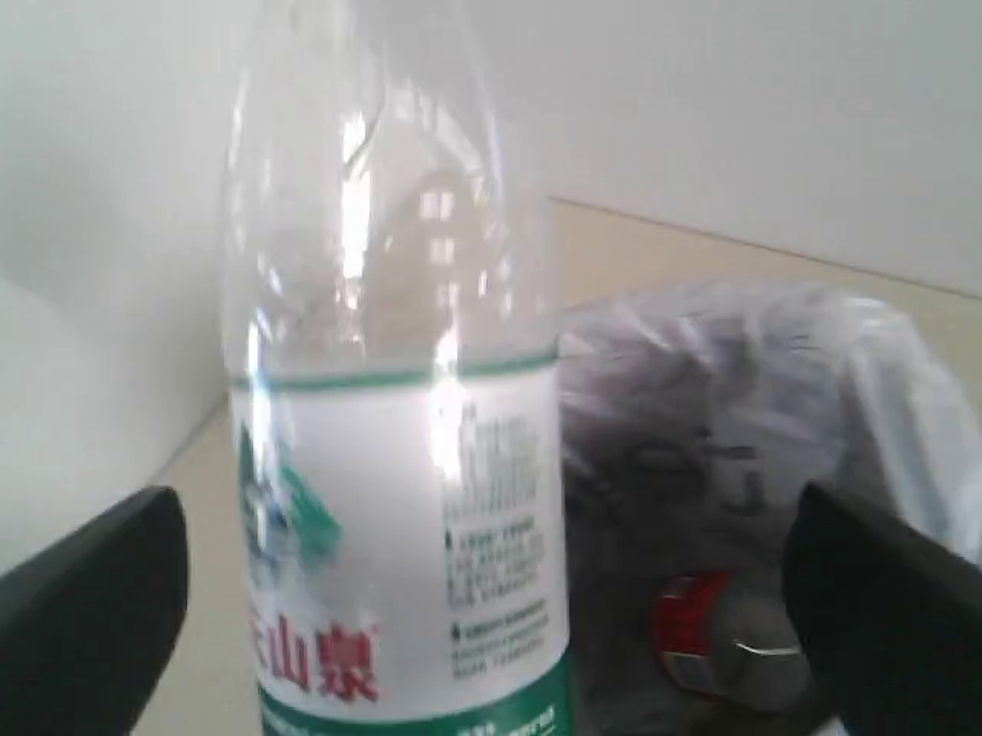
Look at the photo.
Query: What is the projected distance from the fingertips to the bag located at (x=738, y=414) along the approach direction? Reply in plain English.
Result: Roughly 20.9 cm.
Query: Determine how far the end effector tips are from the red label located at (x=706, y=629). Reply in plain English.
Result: It measures 24.9 cm.
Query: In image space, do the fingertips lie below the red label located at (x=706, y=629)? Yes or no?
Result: No.
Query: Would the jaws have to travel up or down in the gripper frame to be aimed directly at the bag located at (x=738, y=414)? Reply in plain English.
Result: Move the gripper down.
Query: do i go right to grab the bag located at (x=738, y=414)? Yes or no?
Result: Yes.
